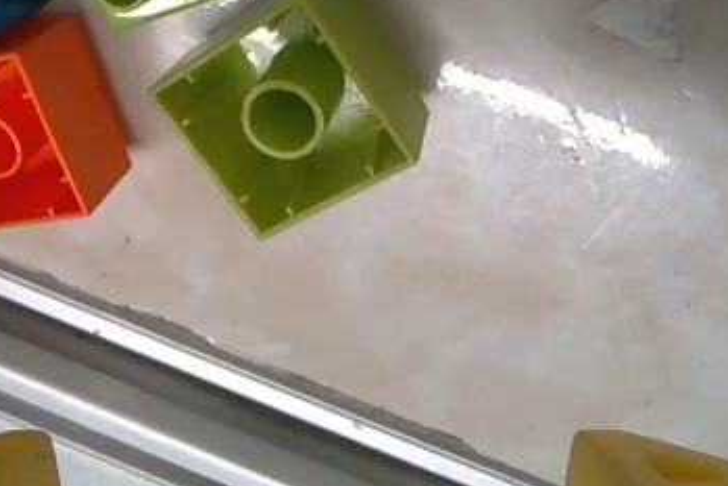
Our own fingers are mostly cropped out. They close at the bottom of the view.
Prompt: How close are the fingertips to the small green brick @ (290,115), distance-wise?
A) 0.09 m B) 0.06 m
Response: B

